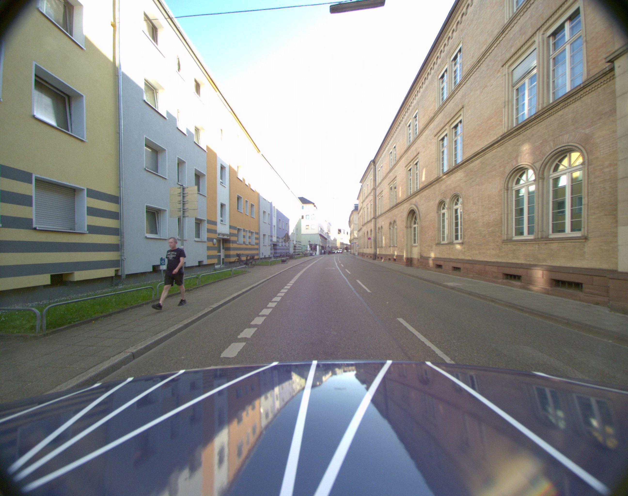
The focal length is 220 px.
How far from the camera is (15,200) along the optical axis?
5.09m

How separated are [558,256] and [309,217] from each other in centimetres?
6122

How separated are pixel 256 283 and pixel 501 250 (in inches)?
415

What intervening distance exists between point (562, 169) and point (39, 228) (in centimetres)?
1512

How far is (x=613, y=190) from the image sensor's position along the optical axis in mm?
5416

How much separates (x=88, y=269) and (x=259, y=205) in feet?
59.7

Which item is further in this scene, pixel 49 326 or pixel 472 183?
pixel 472 183

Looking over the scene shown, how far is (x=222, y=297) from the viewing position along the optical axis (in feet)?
24.9

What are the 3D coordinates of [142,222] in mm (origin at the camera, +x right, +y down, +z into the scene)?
(-6916, -1132, 8840)

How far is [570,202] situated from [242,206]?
19157mm

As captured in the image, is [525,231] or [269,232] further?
[269,232]

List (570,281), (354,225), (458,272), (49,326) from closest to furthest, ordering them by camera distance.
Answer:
(49,326) < (570,281) < (458,272) < (354,225)

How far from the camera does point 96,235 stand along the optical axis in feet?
23.1

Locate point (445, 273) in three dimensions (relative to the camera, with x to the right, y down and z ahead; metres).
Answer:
(7.54, 1.30, 12.72)

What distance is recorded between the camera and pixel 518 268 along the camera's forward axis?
8059 mm

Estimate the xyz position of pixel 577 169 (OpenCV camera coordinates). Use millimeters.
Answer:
(7609, -2337, 6390)

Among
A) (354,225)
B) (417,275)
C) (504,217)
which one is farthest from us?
(354,225)

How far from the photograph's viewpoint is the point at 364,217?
3985cm

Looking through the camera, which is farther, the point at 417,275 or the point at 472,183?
the point at 417,275

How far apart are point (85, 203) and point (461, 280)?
50.1 feet

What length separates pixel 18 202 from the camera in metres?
5.17

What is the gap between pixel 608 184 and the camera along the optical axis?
18.1 feet

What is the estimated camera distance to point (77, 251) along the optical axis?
21.2 feet
